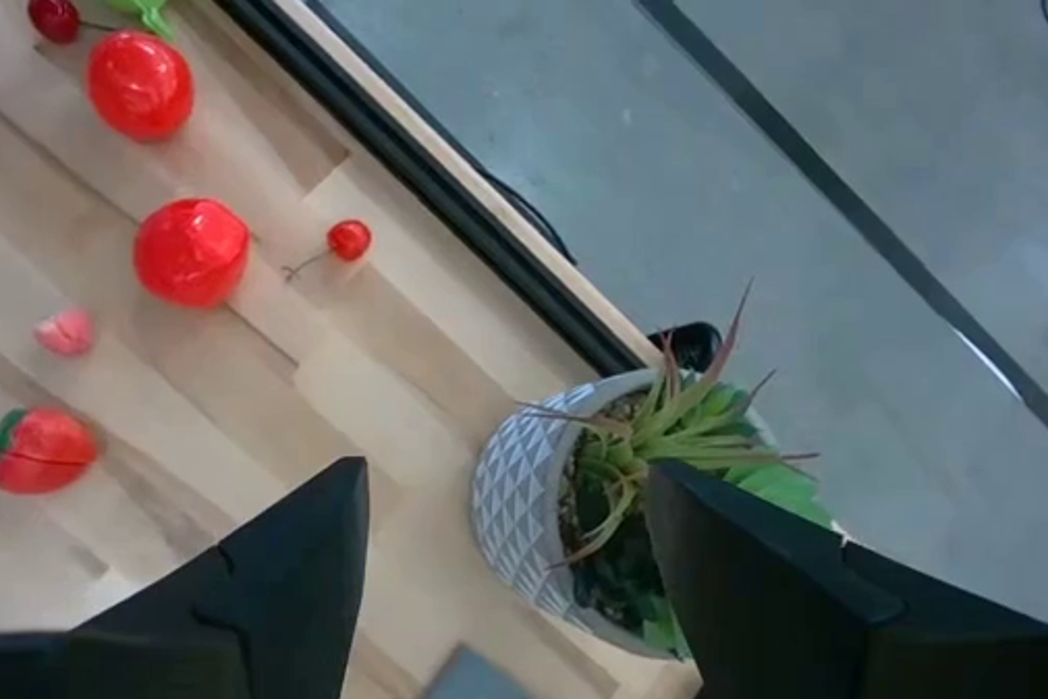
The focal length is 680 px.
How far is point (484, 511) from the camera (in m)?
0.375
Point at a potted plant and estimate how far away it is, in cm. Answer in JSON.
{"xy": [573, 449], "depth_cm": 29.9}
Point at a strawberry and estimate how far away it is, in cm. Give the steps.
Location: (38, 449)
Edges: (4, 419), (65, 487)
Size in the image = √((65 − 4)² + (487 − 419)²) = 91 px
True size ≈ 4.4 cm
Distance = focal length × true size ÷ size in the image = 680 × 4.4 ÷ 91 = 32.9 cm
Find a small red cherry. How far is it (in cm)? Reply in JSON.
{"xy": [347, 237], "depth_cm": 39.3}
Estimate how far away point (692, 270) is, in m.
1.473
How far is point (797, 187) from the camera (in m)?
1.600
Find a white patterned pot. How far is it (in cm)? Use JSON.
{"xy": [528, 453], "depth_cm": 32.9}
